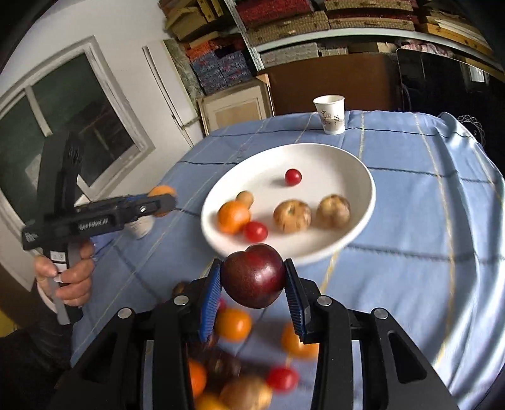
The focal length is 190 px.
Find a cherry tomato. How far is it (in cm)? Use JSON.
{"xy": [293, 177], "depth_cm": 30.1}
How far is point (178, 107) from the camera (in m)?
1.334
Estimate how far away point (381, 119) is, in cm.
37.7
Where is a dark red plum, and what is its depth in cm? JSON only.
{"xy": [252, 274], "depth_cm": 10.1}
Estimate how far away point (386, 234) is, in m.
0.202
